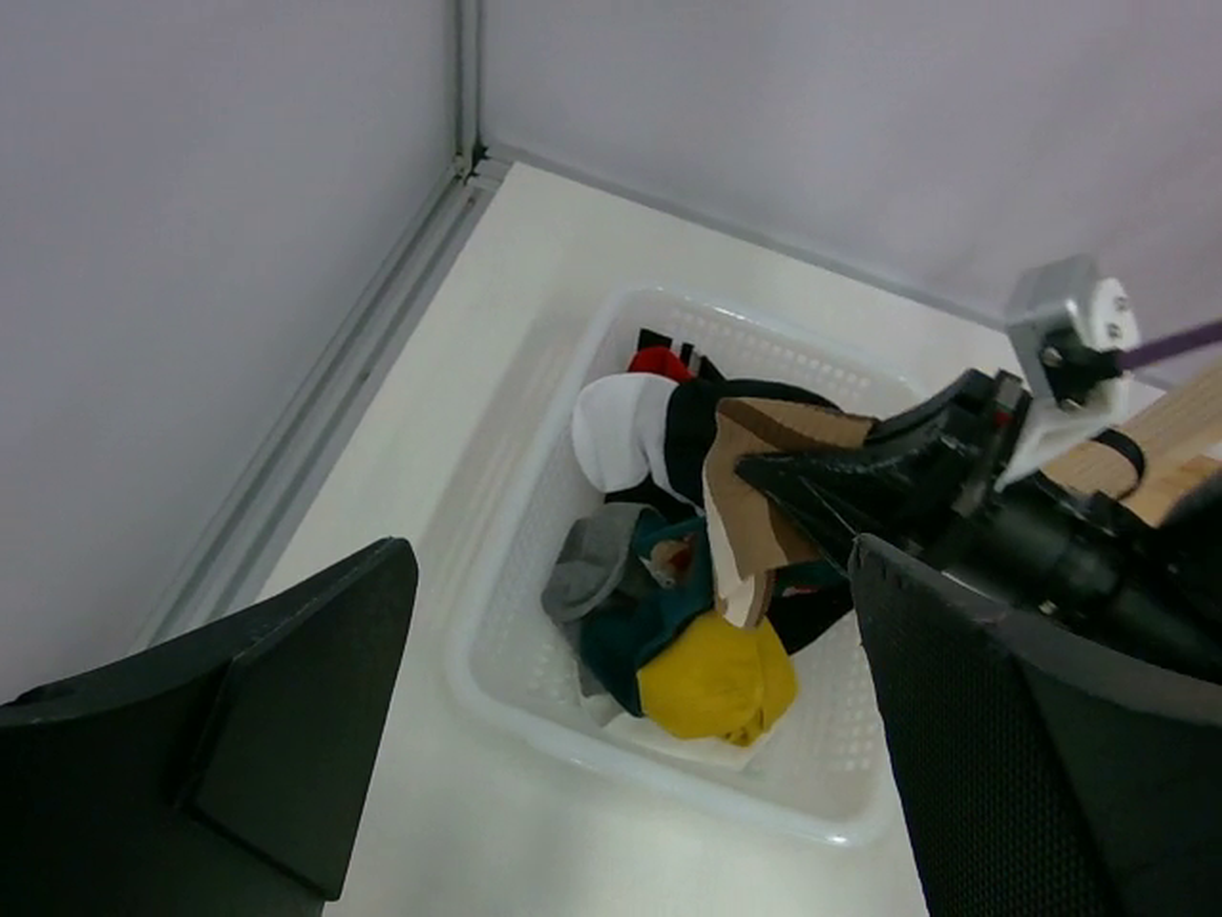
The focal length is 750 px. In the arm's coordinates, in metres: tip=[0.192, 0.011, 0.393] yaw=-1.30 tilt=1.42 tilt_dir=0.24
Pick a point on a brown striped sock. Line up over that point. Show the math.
Brown striped sock: at (755, 518)
Going straight down, the gripper lands at: (522, 795)
Error right in the picture: about 0.099 m
Error up in the picture: about 0.109 m
Picture right, in the arm's axes = (cos(yaw), sin(yaw)) = (cos(-1.30), sin(-1.30)) = (0.267, -0.964)
Picture up, in the arm's axes = (-sin(yaw), cos(yaw)) = (0.964, 0.267)
Move = error right * picture right + error up * picture up = 0.099 * (0.267, -0.964) + 0.109 * (0.964, 0.267) = (0.132, -0.066) m
New position = tip + move = (0.192, 0.011) + (0.132, -0.066) = (0.324, -0.055) m
Distance to move = sqrt(0.132^2 + (-0.066)^2) = 0.148 m
Lined up before moving (within 0.02 m)? 0.148 >= 0.02, so no
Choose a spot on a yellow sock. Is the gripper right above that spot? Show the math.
Yellow sock: at (716, 677)
Going straight down, the gripper lands at: (522, 795)
Error right in the picture: about 0.109 m
Error up in the picture: about 0.061 m
Picture right, in the arm's axes = (cos(yaw), sin(yaw)) = (cos(-1.30), sin(-1.30)) = (0.267, -0.964)
Picture up, in the arm's axes = (-sin(yaw), cos(yaw)) = (0.964, 0.267)
Move = error right * picture right + error up * picture up = 0.109 * (0.267, -0.964) + 0.061 * (0.964, 0.267) = (0.088, -0.089) m
New position = tip + move = (0.192, 0.011) + (0.088, -0.089) = (0.280, -0.078) m
Distance to move = sqrt(0.088^2 + (-0.089)^2) = 0.125 m
Lined up (within 0.02 m)? 0.125 >= 0.02, so no
